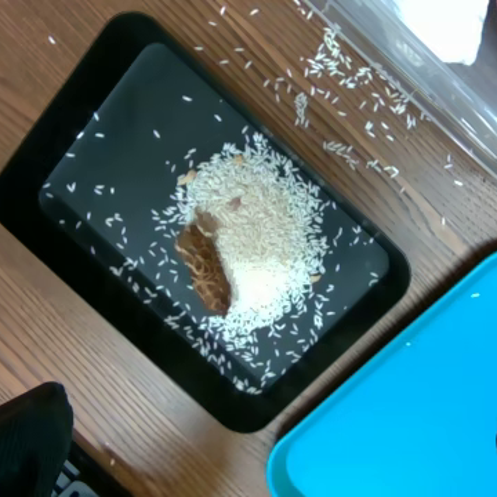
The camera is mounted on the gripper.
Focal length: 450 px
[request] right shift needed to reach the black tray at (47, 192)?
[reply] no
[request] How far forward must the end effector still travel before its fingertips draw level with the black tray?
[reply] about 269 mm
